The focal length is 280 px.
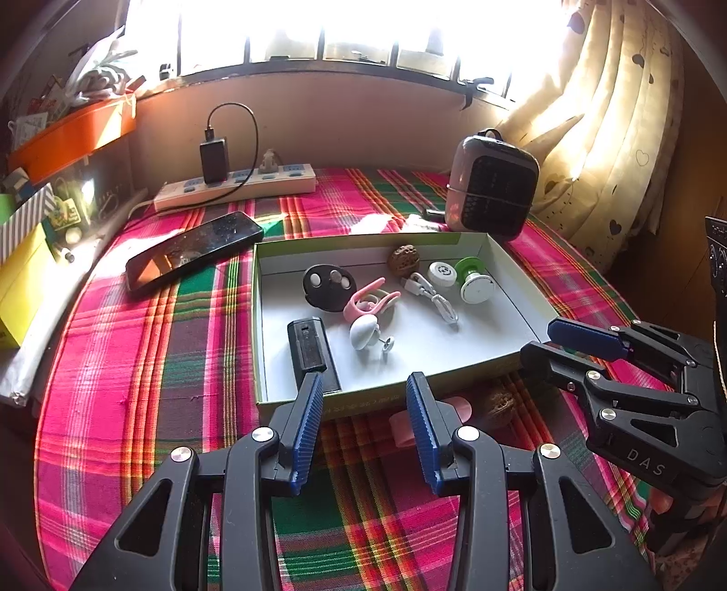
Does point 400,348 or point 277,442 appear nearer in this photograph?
point 277,442

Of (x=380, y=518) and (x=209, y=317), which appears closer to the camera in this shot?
(x=380, y=518)

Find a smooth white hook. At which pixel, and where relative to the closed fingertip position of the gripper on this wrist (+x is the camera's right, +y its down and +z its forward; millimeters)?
[364, 334], offset (1, -18, 56)

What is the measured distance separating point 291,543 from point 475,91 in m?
0.735

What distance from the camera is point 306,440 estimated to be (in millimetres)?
83

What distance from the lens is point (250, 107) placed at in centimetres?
38.9

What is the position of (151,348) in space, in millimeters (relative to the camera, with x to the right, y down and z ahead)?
(-171, 32, 178)

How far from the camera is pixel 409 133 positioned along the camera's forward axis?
1.611 ft

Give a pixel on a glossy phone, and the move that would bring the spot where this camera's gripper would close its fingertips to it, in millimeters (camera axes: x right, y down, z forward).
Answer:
[191,254], offset (-176, -91, 114)

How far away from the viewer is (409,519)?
0.405 ft

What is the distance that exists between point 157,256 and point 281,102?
1.211 ft

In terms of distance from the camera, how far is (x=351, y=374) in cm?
18.7

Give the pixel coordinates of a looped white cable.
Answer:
[432,295]

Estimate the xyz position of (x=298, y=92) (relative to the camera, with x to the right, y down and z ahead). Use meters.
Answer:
(-0.121, -0.400, 0.393)

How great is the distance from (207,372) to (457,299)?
221 millimetres

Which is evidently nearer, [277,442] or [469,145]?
[277,442]

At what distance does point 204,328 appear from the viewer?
0.655 feet

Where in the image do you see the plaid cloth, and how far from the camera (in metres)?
[136, 387], 0.152 metres

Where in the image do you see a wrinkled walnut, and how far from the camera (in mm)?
(403, 260), 247 mm

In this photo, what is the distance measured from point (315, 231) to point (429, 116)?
395 millimetres

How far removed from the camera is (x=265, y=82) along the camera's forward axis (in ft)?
1.192

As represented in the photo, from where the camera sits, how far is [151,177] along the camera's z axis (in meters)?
0.409

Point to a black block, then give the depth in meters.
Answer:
[311, 350], 0.171 meters
